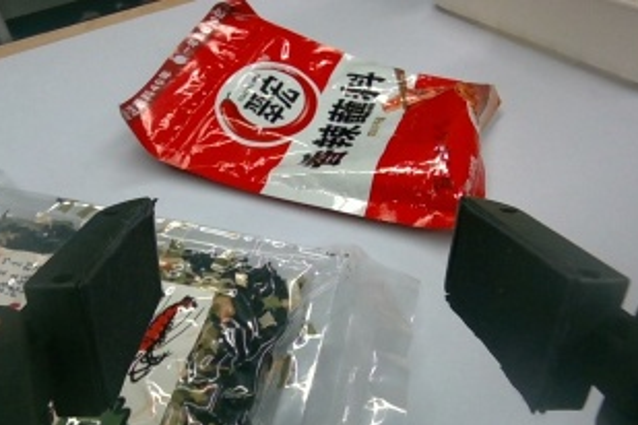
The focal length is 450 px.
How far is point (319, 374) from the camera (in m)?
0.17
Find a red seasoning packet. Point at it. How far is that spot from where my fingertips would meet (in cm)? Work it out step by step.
Where the fingertips would meet: pixel (296, 228), depth ≈ 10.8 cm
Red seasoning packet: pixel (302, 124), depth ≈ 28.6 cm
Ahead = object depth - fingertip depth = 28.6 - 10.8 = 17.8 cm
Right of the fingertips ≈ 1.2 cm
Down from the fingertips ≈ -7.4 cm
Distance = √(ahead² + right² + down²) = √(17.8² + 1.2² + (-7.4)²) = 19.3 cm
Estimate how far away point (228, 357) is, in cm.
17.2
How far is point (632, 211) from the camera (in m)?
0.24
